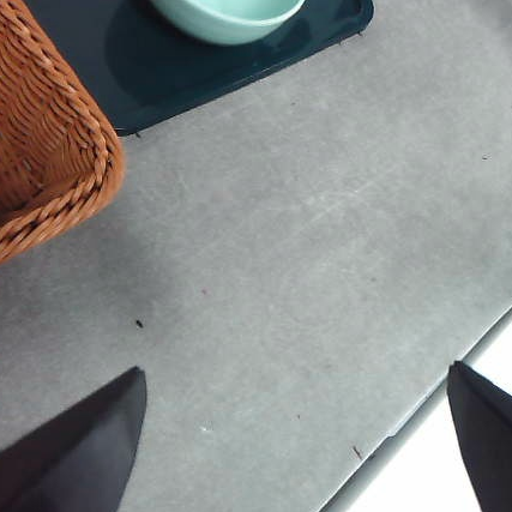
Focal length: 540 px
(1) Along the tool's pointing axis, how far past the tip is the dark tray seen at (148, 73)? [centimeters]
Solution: around 27.6 centimeters
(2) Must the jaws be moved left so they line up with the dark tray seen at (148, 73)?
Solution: yes
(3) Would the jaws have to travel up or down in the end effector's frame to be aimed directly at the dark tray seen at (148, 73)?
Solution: up
